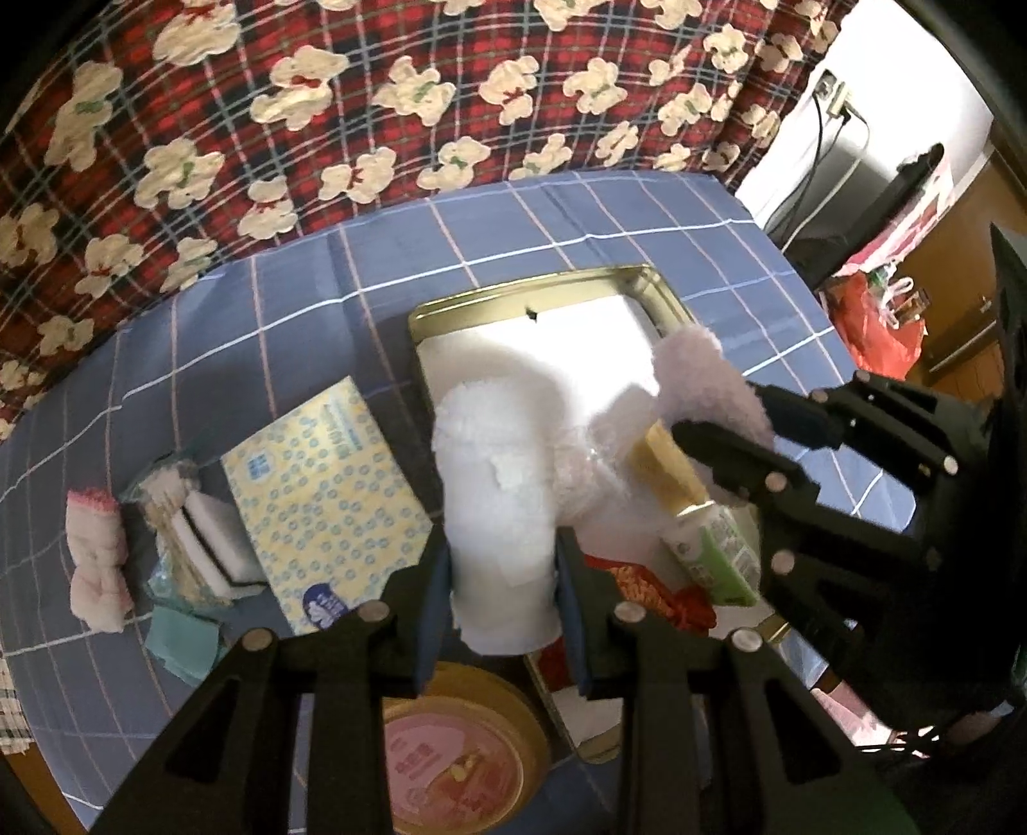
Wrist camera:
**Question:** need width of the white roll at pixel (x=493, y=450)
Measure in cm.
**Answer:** 3.2

